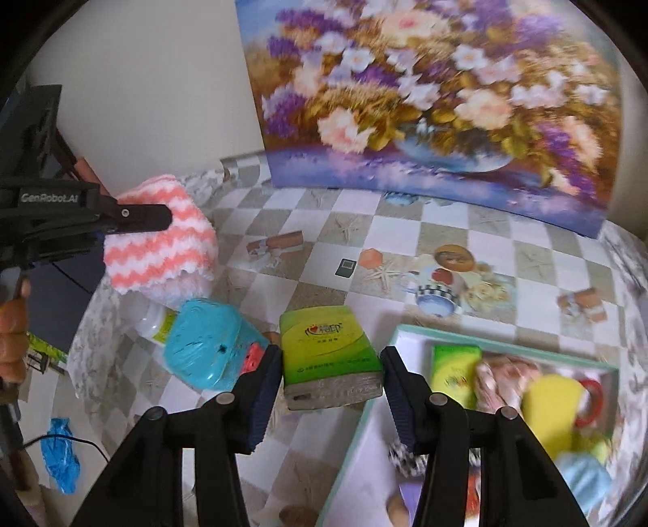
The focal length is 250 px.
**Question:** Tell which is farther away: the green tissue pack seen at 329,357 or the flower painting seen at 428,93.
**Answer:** the flower painting

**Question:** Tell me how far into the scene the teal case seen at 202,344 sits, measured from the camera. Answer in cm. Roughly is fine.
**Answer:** 19 cm

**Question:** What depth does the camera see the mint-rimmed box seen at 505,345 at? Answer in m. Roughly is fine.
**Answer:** 0.18 m

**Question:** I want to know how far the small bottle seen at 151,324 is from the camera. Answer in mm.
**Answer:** 251 mm

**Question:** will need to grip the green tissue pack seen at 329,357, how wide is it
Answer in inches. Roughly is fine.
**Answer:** 2 in

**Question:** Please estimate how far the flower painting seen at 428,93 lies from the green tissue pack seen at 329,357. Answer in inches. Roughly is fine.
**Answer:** 13 in

